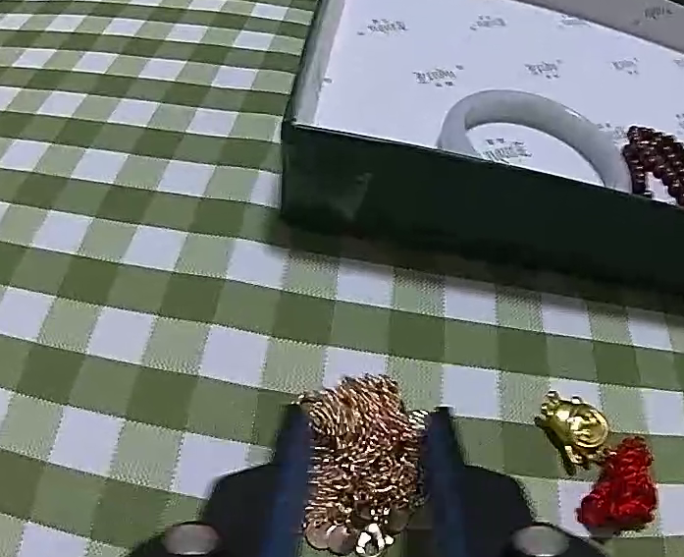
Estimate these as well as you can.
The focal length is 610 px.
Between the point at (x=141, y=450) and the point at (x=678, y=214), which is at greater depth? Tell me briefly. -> My answer is the point at (x=678, y=214).
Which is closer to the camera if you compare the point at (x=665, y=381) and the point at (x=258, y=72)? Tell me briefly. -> The point at (x=665, y=381), I think.
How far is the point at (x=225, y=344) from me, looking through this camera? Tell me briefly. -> About 14.2 centimetres.
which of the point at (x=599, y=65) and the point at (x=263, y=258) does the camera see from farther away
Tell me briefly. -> The point at (x=599, y=65) is further away.
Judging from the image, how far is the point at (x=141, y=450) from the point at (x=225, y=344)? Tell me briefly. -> Looks like 3.3 centimetres.
